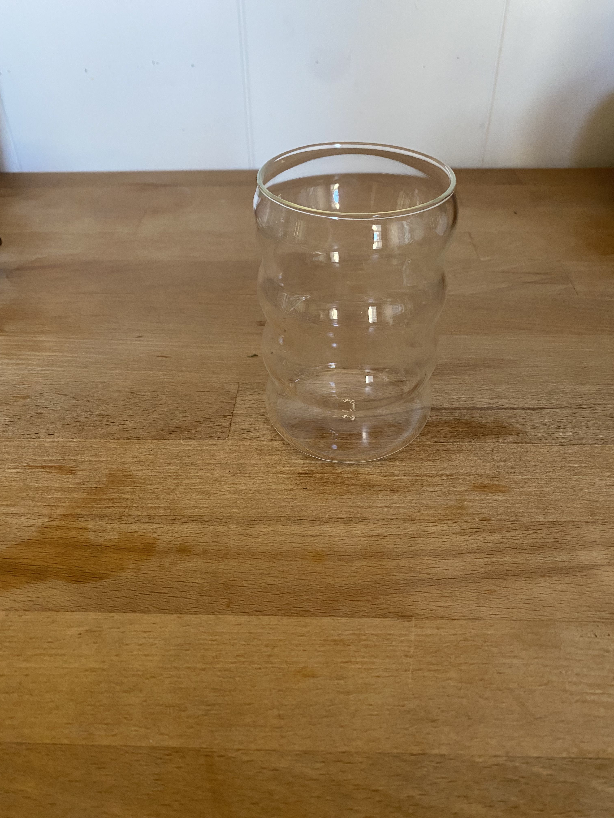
[request] How far apart, point to point, are the clear drinking glass near [352, 292] and the glass base near [348, 419]?
(a) 1.4 cm
(b) 5.5 cm
(c) 2.8 cm
[reply] (b) 5.5 cm
[request] Is the glass rim nearer to the point the photo was taken from than the glass base?
(a) Yes
(b) No
[reply] (a) Yes
[request] 90 cm — is the clear drinking glass closer than that to the camera?
(a) No
(b) Yes
[reply] (b) Yes
